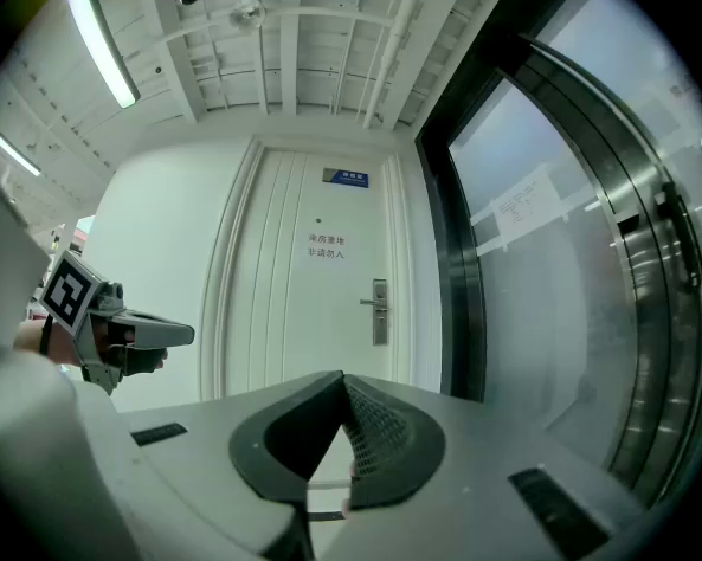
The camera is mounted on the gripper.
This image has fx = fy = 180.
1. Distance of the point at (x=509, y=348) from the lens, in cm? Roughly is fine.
61 centimetres
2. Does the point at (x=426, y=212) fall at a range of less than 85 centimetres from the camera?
no
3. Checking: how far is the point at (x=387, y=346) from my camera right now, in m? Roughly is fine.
0.86 metres
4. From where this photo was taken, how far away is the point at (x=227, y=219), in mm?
789 millimetres
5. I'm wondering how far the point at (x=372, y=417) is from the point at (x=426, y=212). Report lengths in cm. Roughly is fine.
121 centimetres
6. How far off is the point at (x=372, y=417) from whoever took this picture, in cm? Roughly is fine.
7 centimetres
